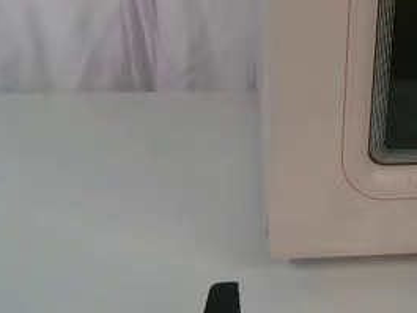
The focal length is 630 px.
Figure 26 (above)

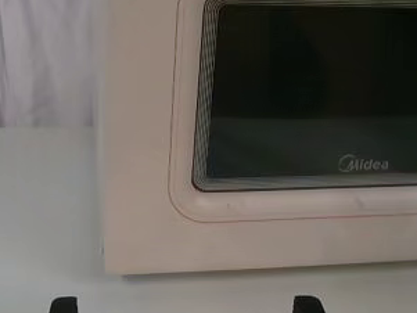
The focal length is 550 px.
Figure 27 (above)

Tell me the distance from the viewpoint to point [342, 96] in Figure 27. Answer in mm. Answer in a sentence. Its depth is about 341 millimetres.
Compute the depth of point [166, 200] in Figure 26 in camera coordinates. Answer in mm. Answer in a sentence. The depth is 461 millimetres.
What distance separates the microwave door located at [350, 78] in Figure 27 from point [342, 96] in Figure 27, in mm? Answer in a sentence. They're about 12 millimetres apart.
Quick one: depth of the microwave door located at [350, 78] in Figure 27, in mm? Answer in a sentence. It's 336 millimetres away.
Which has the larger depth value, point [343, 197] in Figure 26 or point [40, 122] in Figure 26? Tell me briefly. Probably point [40, 122] in Figure 26.
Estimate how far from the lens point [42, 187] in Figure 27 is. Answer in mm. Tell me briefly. Roughly 488 millimetres.
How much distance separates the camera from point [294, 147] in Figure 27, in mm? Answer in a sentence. That's 349 millimetres.
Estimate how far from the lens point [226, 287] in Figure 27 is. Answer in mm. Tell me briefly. Estimated at 379 millimetres.
